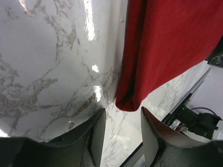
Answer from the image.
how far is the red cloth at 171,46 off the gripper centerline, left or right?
50 millimetres to the right
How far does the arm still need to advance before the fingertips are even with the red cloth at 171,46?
approximately 50 millimetres
